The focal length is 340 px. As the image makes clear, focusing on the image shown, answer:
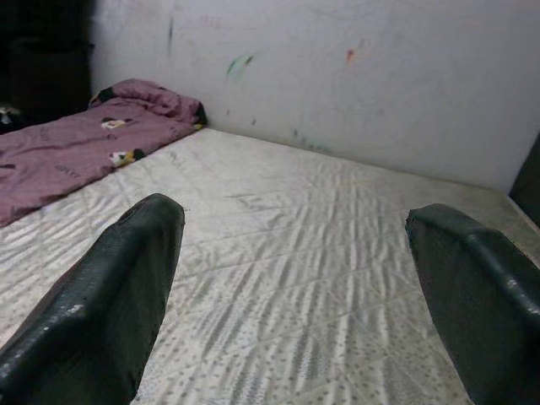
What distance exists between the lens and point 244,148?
133.7 centimetres

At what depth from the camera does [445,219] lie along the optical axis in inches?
3.44

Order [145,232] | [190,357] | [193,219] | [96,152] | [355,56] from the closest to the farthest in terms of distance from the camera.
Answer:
[145,232], [190,357], [193,219], [96,152], [355,56]

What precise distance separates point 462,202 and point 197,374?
1.042m

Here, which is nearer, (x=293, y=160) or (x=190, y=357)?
(x=190, y=357)

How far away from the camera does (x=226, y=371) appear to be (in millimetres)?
500

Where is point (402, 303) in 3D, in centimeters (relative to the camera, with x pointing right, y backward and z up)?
(26.5, -68.9, -21.2)

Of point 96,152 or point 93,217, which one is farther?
point 96,152

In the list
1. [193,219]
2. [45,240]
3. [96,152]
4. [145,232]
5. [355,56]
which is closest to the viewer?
[145,232]

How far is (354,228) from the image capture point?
0.918m

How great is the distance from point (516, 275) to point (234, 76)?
1.440 metres

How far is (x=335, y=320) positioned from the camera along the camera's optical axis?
2.032 feet

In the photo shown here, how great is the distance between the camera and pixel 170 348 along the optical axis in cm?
51.9

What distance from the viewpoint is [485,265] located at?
0.069 m

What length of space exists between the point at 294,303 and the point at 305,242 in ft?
0.674

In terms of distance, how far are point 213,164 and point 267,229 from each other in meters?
0.410

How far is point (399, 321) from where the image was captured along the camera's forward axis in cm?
64.0

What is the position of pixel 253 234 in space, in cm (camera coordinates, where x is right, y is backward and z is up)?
(-4.1, -82.0, -8.9)

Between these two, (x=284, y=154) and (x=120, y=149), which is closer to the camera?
(x=120, y=149)

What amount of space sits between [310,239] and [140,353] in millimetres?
778

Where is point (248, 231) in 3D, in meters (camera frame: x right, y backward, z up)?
(-0.054, -0.831, -0.082)

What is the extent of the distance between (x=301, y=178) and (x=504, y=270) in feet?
3.584

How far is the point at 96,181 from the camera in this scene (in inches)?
37.36
